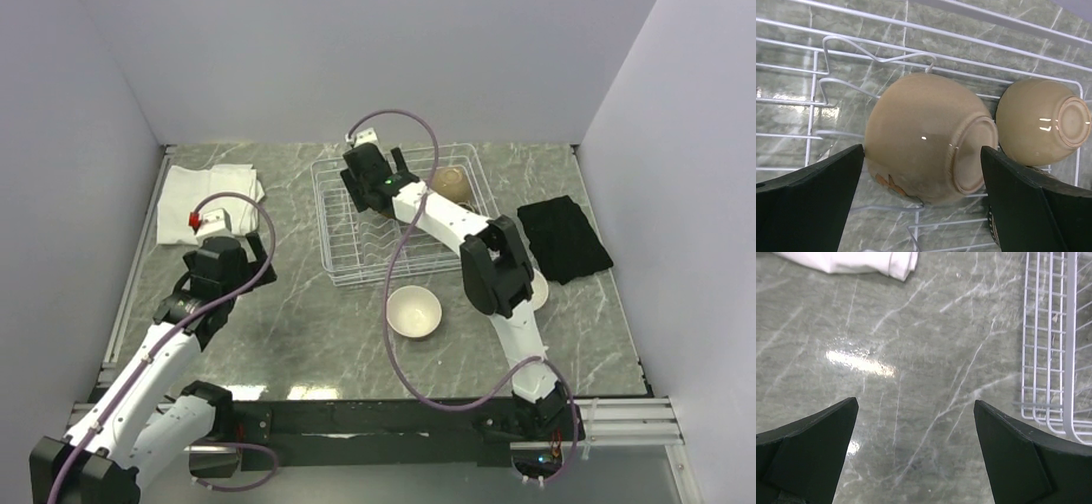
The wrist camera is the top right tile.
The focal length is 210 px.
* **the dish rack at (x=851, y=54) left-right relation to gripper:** left
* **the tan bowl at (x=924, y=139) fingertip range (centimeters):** 1.8
